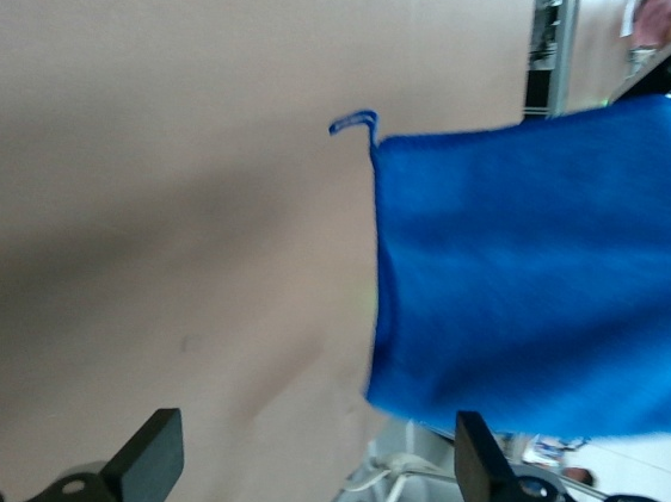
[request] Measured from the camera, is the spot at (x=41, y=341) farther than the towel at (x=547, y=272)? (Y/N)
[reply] Y.
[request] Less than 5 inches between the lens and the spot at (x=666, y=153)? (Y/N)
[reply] N.
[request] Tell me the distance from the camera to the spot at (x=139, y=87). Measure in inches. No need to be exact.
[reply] 17 inches.
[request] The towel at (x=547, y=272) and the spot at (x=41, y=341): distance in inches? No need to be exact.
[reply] 16 inches.
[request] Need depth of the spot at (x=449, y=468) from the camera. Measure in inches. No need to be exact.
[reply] 37 inches.
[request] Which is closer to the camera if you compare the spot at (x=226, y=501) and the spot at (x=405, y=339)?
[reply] The spot at (x=405, y=339).
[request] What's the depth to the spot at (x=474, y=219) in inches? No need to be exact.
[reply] 8 inches.
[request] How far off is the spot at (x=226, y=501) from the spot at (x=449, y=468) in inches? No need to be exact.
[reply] 20 inches.
